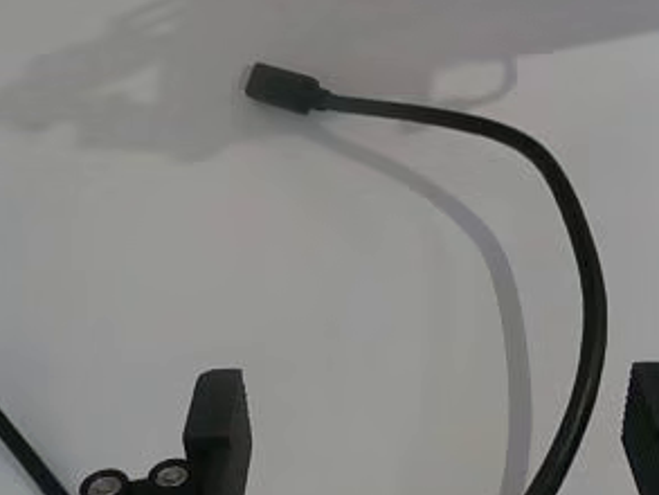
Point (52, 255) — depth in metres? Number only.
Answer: 0.312
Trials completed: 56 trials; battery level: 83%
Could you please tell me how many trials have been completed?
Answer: 56 trials
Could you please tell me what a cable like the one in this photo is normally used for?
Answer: Carrying power or data
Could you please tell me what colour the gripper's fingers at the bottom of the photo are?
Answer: The gripper's fingers are black.
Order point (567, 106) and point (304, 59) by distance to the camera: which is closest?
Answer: point (567, 106)
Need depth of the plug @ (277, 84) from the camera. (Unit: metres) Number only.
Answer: 0.341
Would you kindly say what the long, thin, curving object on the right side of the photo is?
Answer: It is a cable with a connector at its end.
